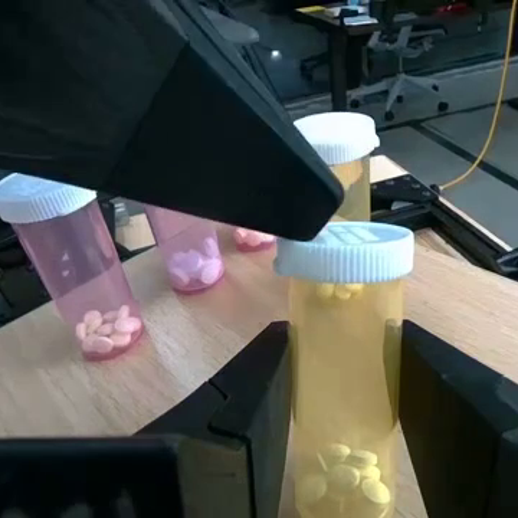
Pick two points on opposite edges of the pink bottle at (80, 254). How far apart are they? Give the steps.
True span: about 2.3 cm
Endpoints: (40, 279), (109, 237)
Apparent span = sqrt((109 - 40)^2 + (279 - 237)^2) = 81 px
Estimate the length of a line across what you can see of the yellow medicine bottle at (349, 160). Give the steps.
True span: about 3.3 cm
Endpoints: (330, 113), (369, 210)
Apparent span = sqrt((369 - 330)^2 + (210 - 113)^2) = 105 px
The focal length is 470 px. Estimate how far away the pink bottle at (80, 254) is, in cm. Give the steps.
Distance = focal length * true span / apparent span = 470 * 2.3 / 81 = 13.3 cm
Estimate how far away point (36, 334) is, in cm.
16.8
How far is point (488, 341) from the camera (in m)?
0.142
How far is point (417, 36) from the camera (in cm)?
296.3
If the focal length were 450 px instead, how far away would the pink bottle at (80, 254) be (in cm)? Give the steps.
Distance = focal length * true span / apparent span = 450 * 2.3 / 81 = 12.8 cm
